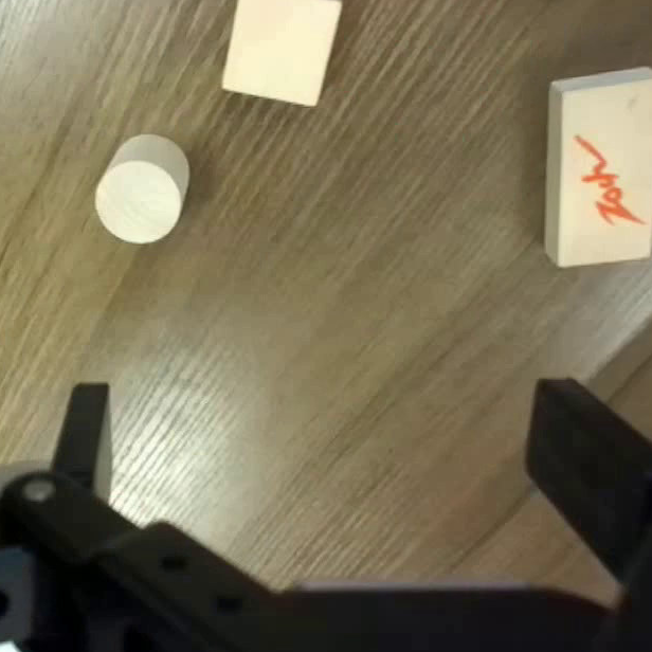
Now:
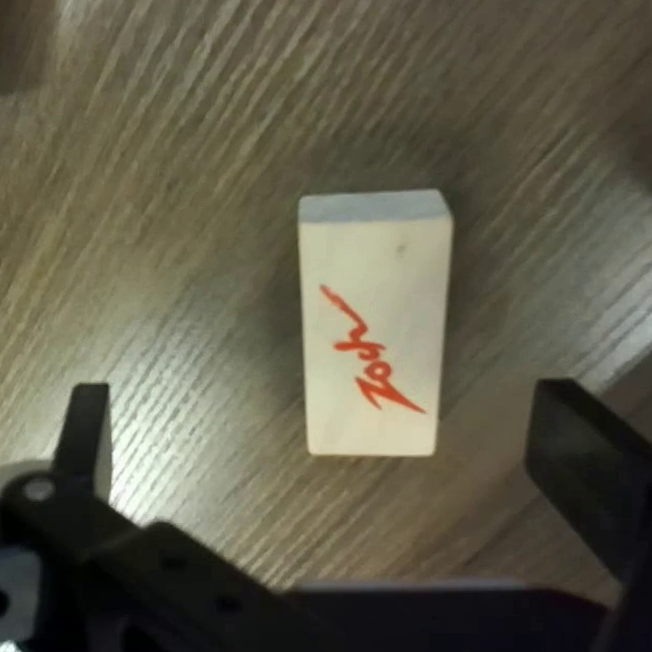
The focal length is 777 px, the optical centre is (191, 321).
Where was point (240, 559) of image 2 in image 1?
[435, 418]
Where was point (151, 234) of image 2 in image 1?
[402, 171]
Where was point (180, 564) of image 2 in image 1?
on the gripper
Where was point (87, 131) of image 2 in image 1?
[369, 104]
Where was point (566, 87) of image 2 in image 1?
out of view
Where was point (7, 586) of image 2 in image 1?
on the gripper
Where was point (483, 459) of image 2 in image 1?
[618, 324]
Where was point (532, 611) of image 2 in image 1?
on the gripper
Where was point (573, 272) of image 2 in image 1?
out of view
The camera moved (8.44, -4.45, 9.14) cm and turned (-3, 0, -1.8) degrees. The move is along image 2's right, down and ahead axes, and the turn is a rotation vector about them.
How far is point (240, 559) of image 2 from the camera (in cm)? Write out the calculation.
In image 1: (435, 418)
Lens distortion: small
Corrected for the turn = (435, 418) rotated by (3, 0, 1.8) degrees = (431, 384)
Shift in x = 431 - 240 = 191 px
Pixels from centre = 431 - 191 = 240 px
Depth = (focal length * move right - pixels from centre * move ahead) / shift = (777 * 8.44 - 240 * 9.14) / 191 = (6557.88 - 2193.6) / 191 = 4364.28 / 191 = 22.8 cm
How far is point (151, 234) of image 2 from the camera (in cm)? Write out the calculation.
In image 1: (402, 171)
Lens distortion: small
Corrected for the turn = (402, 171) rotated by (3, 0, 1.8) degrees = (410, 135)
Shift in x = 410 - 151 = 259 px
Pixels from centre = 410 - 191 = 219 px
Depth = (focal length * move right - pixels from centre * move ahead) / shift = (777 * 8.44 - 219 * 9.14) / 259 = (6557.88 - 2001.66) / 259 = 4556.22 / 259 = 17.6 cm
